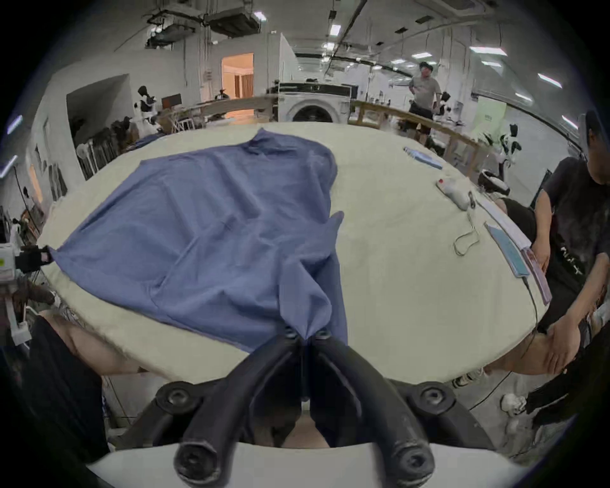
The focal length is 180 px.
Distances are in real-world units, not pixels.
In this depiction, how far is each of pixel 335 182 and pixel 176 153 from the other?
1.710 feet

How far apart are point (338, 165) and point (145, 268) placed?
0.415m

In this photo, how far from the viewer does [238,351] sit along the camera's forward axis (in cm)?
12.8

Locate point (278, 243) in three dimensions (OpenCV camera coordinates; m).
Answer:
(-0.029, -0.001, 0.196)

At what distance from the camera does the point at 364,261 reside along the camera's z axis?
196mm

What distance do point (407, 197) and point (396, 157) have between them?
0.947 feet

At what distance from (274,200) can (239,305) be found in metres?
0.169

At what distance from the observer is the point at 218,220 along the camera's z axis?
0.224 metres

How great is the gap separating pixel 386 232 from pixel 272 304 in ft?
0.600

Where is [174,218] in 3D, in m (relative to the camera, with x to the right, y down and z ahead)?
(-0.199, -0.039, 0.228)

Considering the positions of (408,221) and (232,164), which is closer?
(408,221)

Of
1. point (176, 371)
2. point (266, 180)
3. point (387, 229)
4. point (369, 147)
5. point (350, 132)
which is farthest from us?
point (350, 132)

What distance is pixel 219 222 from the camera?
216 mm

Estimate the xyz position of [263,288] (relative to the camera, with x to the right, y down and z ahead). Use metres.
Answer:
(-0.033, 0.034, 0.136)

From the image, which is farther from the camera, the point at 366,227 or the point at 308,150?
the point at 308,150

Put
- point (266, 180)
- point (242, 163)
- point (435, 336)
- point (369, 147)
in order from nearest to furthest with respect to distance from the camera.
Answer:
point (435, 336)
point (266, 180)
point (242, 163)
point (369, 147)

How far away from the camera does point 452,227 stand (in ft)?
0.841

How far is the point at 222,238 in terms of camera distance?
20.4 cm

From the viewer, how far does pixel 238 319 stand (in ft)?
0.430

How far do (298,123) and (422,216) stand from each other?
0.863 m

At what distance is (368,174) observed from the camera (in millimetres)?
368

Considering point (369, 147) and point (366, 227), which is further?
point (369, 147)

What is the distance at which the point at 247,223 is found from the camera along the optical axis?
0.222 meters
